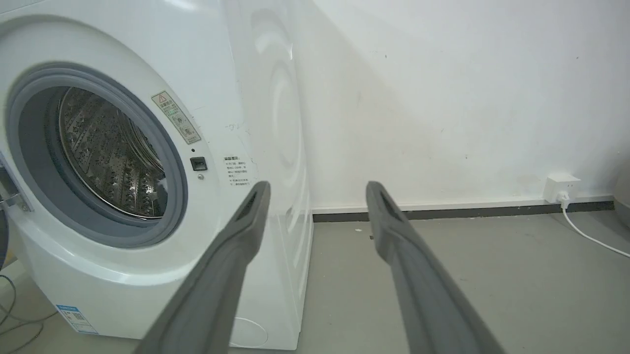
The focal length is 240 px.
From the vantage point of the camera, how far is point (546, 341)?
507mm

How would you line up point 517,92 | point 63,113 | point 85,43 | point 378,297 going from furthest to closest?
point 517,92
point 378,297
point 63,113
point 85,43

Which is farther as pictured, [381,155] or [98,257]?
[381,155]

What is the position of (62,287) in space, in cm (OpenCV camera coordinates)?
(-58.4, 26.4, 53.5)

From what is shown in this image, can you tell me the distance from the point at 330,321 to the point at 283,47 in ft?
2.293

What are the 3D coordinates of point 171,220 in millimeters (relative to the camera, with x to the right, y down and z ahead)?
(-253, 81, 432)

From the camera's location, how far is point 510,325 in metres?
0.554

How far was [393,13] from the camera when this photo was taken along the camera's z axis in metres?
0.693

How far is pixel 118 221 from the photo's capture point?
0.535m

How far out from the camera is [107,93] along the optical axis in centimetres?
34.4

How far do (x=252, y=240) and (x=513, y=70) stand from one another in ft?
3.164

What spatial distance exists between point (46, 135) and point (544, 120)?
4.367 ft

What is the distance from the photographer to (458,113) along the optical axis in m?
0.788

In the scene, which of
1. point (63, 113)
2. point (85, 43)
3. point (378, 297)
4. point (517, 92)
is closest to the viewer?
point (85, 43)

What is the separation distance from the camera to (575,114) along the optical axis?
2.466 ft

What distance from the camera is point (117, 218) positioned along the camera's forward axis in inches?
21.18

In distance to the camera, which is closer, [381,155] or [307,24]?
[307,24]

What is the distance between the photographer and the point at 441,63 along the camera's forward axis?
0.734 m

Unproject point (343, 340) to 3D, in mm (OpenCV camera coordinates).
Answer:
(75, 400, 574)

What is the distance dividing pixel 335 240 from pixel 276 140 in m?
0.556

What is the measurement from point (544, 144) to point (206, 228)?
3.522 ft

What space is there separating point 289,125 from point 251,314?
43.3 centimetres

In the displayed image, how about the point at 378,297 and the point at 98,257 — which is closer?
the point at 98,257
